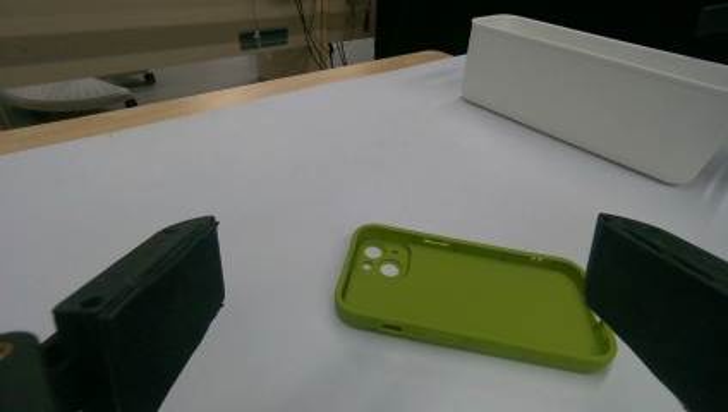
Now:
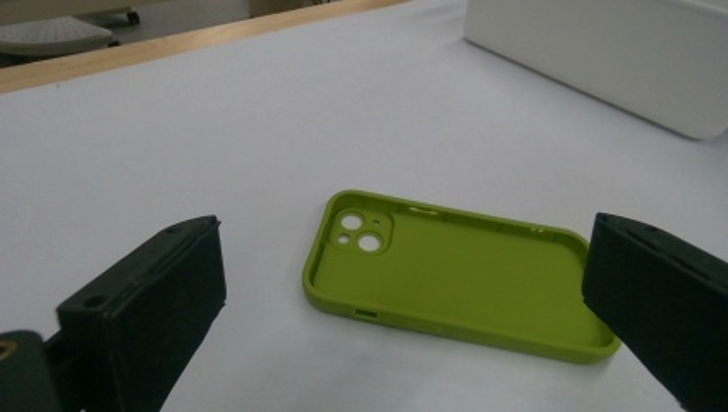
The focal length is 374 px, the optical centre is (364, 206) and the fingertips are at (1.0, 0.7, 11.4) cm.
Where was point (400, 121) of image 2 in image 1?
[410, 167]
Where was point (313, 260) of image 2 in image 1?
[343, 282]
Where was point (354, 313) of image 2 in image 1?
[381, 327]
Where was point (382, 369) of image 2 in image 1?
[407, 377]
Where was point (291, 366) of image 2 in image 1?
[327, 373]
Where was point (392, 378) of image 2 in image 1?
[416, 384]
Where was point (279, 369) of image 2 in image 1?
[317, 376]
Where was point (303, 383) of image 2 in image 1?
[339, 388]
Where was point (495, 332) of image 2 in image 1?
[505, 342]
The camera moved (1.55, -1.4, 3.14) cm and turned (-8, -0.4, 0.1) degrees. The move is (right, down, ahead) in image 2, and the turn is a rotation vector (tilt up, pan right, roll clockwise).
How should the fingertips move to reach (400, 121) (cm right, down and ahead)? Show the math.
In image 1: (410, 167)
Lens distortion: small
With the camera's turn undone = (410, 167) rotated by (8, 0.4, -0.1) degrees = (414, 113)
Shift in x = 414 - 400 = 14 px
Pixels from centre = 414 - 364 = 50 px
Depth = (focal length * move right - pixels from centre * move ahead) / shift = (374 * 1.55 - 50 * 3.14) / 14 = (579.7 - 157) / 14 = 422.7 / 14 = 30.2 cm
Right of the camera = (x - centre x) * depth / focal length = (400 - 364) * 30.2 / 374 = 2.9 cm
Down from the camera = (y - centre y) * depth / focal length = (121 - 206) * 30.2 / 374 = -6.9 cm
From the fingertips = (right, down, depth) - fingertips = (2.9, -6.9, 30.2) - (1.0, 0.7, 11.4) = (1.9, -7.6, 18.8) cm
Between the fingers? no
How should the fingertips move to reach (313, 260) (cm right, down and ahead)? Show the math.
In image 1: (343, 282)
Lens distortion: small
With the camera's turn undone = (343, 282) rotated by (8, 0.4, -0.1) degrees = (346, 229)
Shift in x = 346 - 313 = 33 px
Pixels from centre = 346 - 364 = -18 px
Depth = (focal length * move right - pixels from centre * move ahead) / shift = (374 * 1.55 - (-18) * 3.14) / 33 = (579.7 - (-56.52)) / 33 = 636.22 / 33 = 19.3 cm
Right of the camera = (x - centre x) * depth / focal length = (313 - 364) * 19.3 / 374 = -2.6 cm
Down from the camera = (y - centre y) * depth / focal length = (260 - 206) * 19.3 / 374 = 2.8 cm
From the fingertips = (right, down, depth) - fingertips = (-2.6, 2.8, 19.3) - (1.0, 0.7, 11.4) = (-3.6, 2.1, 7.9) cm
Between the fingers? no
